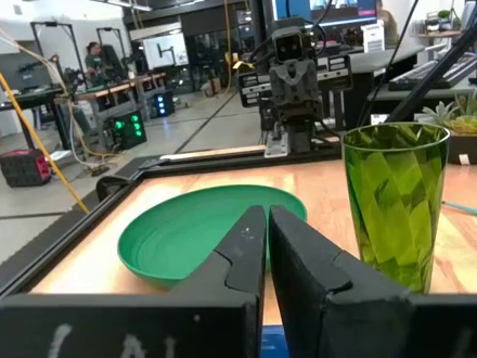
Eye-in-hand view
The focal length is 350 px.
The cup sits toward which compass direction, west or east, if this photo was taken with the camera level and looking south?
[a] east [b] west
[b]
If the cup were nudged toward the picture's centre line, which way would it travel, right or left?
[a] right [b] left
[b]
